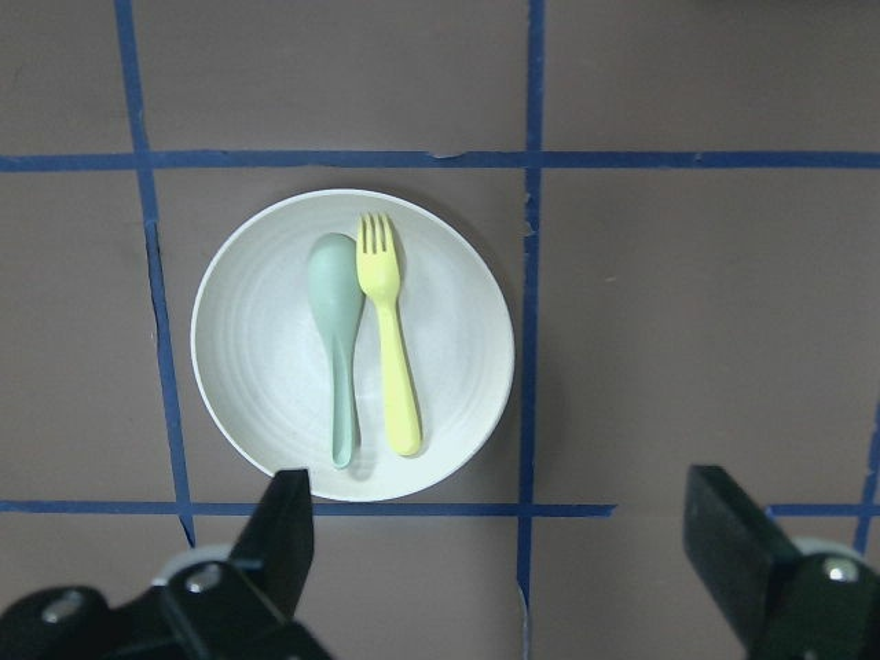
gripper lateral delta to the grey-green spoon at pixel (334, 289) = left: 8.7 centimeters
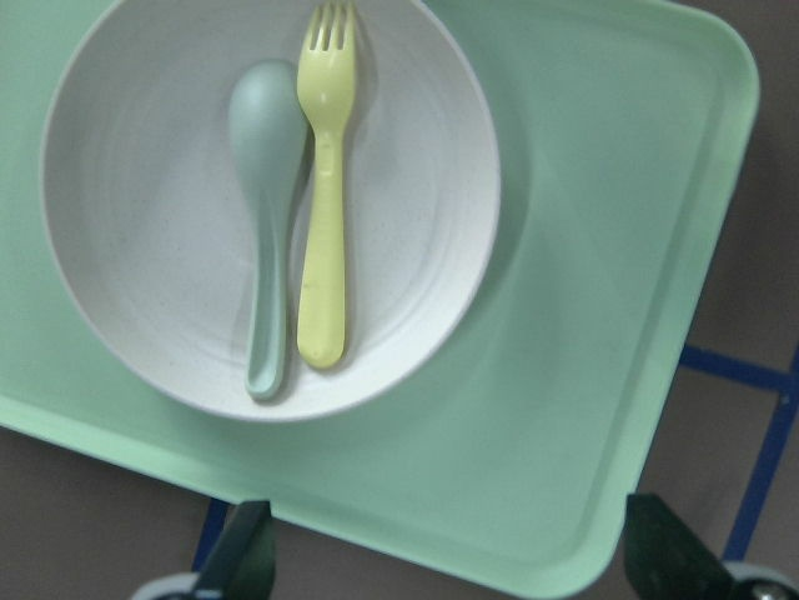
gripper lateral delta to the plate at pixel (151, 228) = left: 12.8 centimeters
